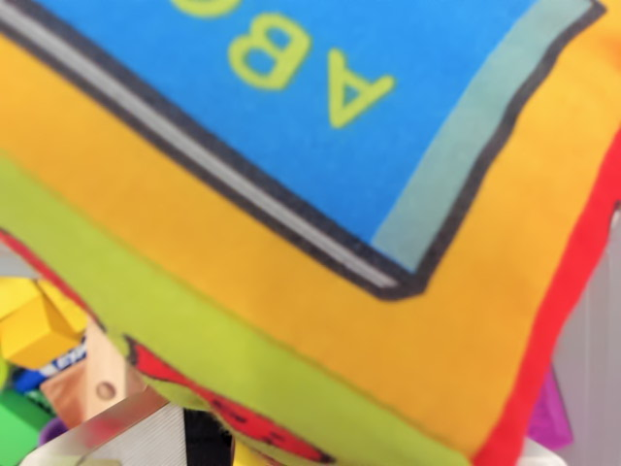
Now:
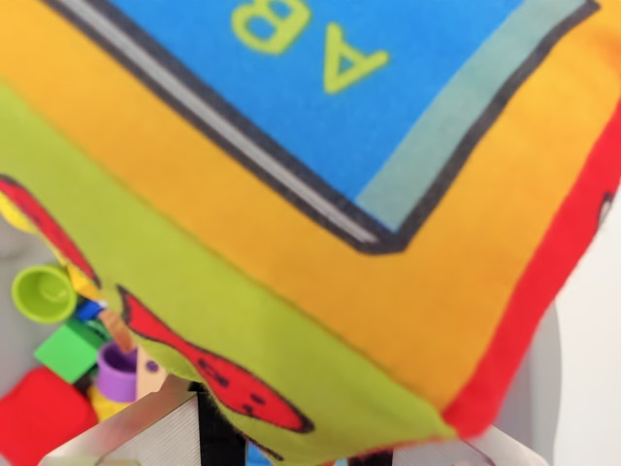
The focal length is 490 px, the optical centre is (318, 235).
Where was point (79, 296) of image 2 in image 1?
[11, 366]
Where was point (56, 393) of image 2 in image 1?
out of view
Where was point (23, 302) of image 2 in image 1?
out of view
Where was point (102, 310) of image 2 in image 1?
[46, 379]
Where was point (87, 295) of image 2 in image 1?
[24, 363]
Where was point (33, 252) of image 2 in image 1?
out of view
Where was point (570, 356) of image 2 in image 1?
out of view
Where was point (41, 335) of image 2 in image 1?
out of view
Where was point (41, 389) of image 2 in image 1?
out of view
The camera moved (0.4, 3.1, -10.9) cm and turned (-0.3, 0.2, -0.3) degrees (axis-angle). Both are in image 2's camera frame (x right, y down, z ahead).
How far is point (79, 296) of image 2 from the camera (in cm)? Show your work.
Match in image 1: (11, 366)
Lens distortion: small
With the camera's turn undone = (11, 366) rotated by (0.3, -0.2, 0.3) degrees = (8, 362)
Parallax in x = 8 - 79 = -71 px
Pixels from centre = 8 - 318 = -310 px
Depth = (focal length * move right - pixels from centre * move ahead) / parallax = (490 * 0.4 - (-310) * (-10.9)) / (-71) = (196 - 3379) / (-71) = -3183 / (-71) = 44.8 cm
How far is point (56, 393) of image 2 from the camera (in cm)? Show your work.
Match in image 1: out of view, so can't triangulate
Depth by eye: about 45.8 cm
